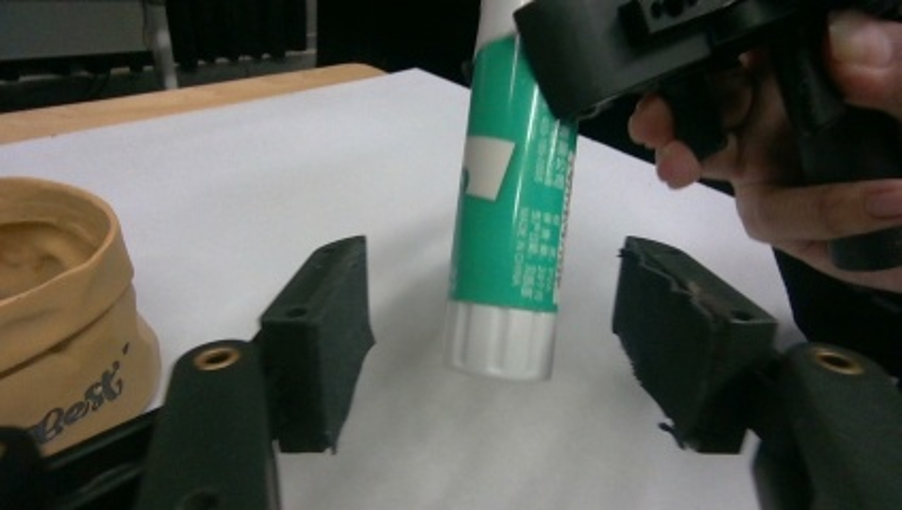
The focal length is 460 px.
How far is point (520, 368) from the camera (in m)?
0.097
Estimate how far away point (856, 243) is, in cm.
14.6
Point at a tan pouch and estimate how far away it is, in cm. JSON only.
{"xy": [79, 353], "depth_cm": 13.5}
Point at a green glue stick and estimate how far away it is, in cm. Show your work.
Pixel: (522, 143)
Opposite edges: (494, 375), (528, 65)
Size in the image = √((528 − 494)² + (375 − 65)²) = 312 px
True size ≈ 6.6 cm
Depth = focal length × true size / size in the image = 460 × 6.6 / 312 = 9.7 cm
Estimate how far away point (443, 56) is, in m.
1.306
